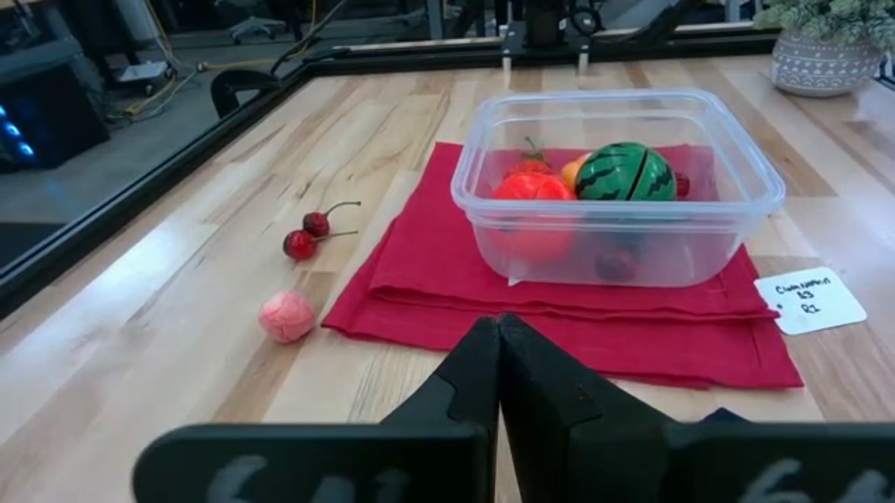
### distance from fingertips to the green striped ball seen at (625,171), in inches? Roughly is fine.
Looks like 8 inches.

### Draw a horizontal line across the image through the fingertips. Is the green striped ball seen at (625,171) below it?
No.

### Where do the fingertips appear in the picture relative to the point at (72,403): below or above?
The fingertips appear above the point at (72,403) in the picture.

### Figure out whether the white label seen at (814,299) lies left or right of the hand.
For the white label seen at (814,299), it's right.

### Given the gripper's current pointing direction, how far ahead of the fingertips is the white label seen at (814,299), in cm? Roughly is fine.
Around 13 centimetres to go.

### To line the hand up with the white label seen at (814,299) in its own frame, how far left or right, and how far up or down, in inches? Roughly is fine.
Shift 8 inches right and 2 inches down.

